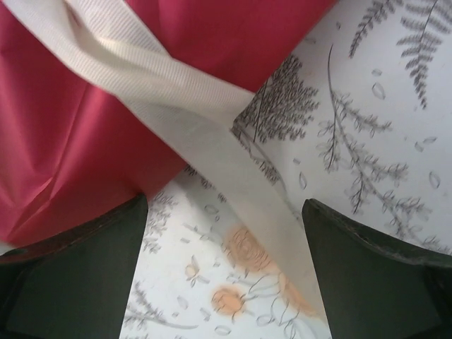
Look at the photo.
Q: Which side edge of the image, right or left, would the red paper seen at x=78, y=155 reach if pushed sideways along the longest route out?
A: right
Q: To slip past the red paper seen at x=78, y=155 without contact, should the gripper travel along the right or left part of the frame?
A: right
